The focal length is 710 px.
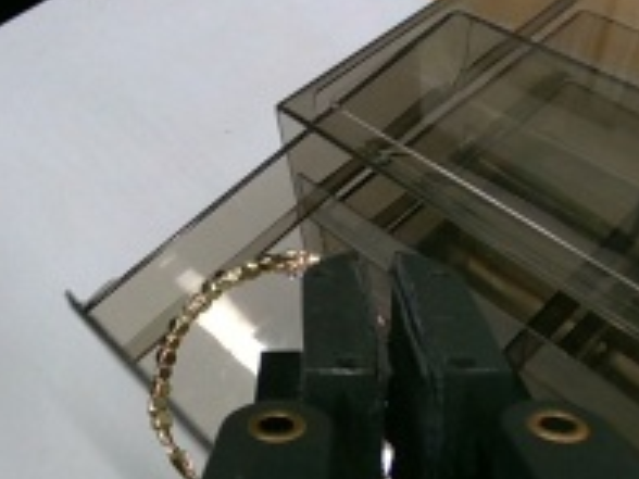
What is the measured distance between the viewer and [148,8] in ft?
1.363

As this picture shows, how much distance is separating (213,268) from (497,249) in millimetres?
73

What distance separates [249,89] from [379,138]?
20.1 cm

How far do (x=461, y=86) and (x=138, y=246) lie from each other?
5.99 inches

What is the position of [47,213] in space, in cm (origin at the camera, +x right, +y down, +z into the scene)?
(-12.3, -1.2, 31.9)

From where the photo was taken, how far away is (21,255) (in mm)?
305

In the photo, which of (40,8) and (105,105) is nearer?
(105,105)

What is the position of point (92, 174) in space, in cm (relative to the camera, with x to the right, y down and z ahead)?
(-10.6, -3.0, 33.2)

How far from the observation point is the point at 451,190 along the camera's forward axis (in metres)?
0.157

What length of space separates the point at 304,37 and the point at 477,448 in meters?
0.333

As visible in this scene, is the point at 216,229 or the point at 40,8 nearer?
the point at 216,229

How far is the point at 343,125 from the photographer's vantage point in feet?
0.584

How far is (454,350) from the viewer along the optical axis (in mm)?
78

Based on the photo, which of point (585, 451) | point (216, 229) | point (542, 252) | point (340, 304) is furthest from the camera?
point (216, 229)

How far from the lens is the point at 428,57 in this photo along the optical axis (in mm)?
205

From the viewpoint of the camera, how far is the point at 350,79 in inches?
7.43

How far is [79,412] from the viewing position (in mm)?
253

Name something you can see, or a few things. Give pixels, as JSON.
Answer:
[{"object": "bangle", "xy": [184, 324]}]
